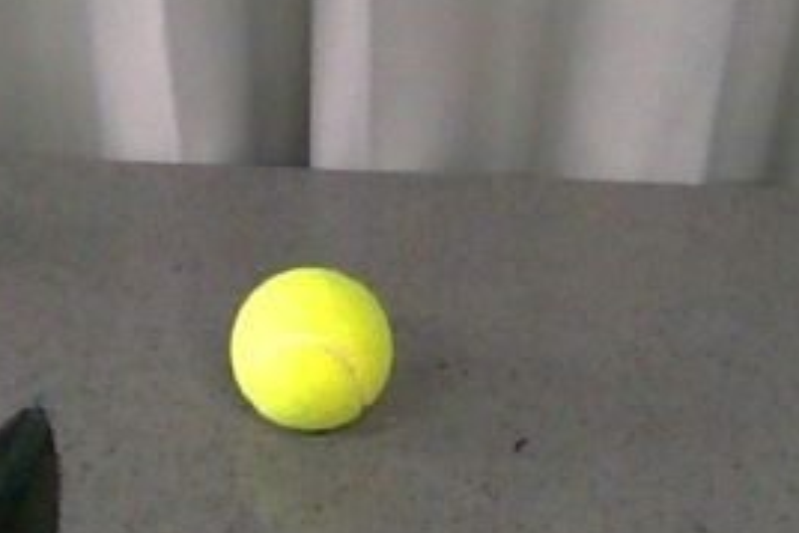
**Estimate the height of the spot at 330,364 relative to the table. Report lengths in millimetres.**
49 millimetres

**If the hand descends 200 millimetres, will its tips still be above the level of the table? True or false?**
true

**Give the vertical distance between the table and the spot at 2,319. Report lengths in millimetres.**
0 millimetres

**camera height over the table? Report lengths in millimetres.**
343 millimetres

